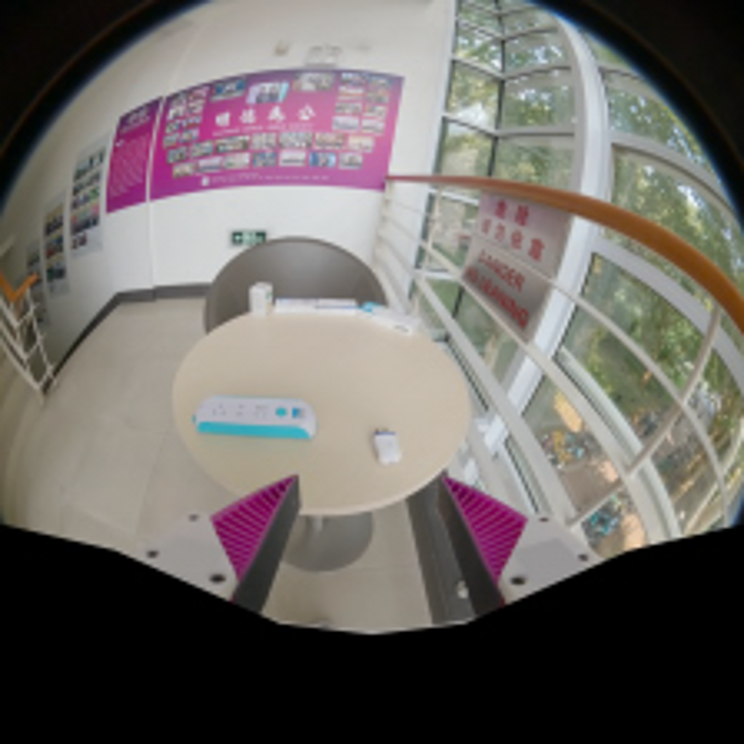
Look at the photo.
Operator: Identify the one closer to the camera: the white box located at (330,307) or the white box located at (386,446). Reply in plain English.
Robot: It's the white box located at (386,446).
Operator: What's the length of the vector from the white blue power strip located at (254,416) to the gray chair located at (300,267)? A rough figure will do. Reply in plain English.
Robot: Estimated: 104 cm.
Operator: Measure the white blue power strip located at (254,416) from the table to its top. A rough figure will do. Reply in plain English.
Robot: It's 3 cm tall.
